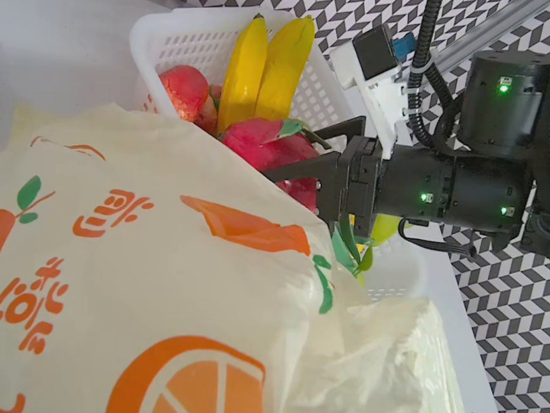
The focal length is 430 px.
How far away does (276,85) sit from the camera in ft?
1.492

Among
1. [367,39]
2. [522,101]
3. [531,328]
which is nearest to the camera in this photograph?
[522,101]

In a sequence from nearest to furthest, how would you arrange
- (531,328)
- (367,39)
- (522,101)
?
(522,101)
(367,39)
(531,328)

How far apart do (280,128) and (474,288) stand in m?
0.643

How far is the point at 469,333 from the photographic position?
0.772 metres

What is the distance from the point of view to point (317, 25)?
0.695 m

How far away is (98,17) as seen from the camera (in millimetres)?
468

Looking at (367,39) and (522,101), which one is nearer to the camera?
(522,101)

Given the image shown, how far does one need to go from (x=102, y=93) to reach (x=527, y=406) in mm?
849

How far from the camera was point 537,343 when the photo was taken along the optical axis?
77.4 centimetres

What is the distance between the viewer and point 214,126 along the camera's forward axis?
451 millimetres

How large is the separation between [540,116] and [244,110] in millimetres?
261

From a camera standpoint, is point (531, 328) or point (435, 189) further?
point (531, 328)

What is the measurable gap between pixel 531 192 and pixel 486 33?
0.606m

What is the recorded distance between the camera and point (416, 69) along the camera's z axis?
335mm

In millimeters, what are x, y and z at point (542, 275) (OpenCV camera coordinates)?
(472, 115, 771)

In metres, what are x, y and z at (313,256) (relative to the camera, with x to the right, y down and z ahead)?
(0.014, 0.017, 0.146)

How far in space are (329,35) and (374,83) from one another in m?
0.427

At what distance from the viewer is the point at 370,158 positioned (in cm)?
32.7

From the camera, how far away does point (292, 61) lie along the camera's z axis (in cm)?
45.9

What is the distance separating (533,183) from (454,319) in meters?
0.496

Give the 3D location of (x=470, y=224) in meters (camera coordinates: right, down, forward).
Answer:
(0.154, 0.014, 0.344)
